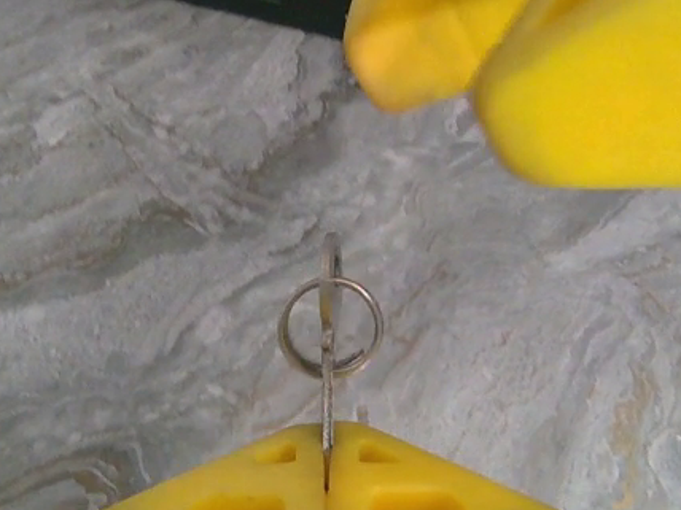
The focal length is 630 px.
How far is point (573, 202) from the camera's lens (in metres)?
0.40

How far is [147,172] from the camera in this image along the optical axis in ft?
1.28

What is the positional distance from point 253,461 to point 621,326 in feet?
1.00

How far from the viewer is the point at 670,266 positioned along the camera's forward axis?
36.6cm

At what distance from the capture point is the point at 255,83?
0.46 m

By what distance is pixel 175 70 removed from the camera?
0.46 metres

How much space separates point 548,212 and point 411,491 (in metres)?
0.34

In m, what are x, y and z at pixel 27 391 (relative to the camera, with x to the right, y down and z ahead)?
(-0.147, 0.064, 0.290)

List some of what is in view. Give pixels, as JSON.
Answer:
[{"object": "key", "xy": [326, 328]}]

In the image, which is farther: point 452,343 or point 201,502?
point 452,343

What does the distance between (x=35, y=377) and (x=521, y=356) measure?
0.782 ft

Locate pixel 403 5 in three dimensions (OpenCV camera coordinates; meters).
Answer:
(0.010, -0.040, 0.099)

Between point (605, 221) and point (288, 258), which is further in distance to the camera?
point (605, 221)

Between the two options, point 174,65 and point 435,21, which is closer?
point 435,21

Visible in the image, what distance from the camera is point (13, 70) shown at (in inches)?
17.82

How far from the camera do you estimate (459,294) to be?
1.126 ft

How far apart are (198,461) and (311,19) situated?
359 mm

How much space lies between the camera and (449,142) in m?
0.43
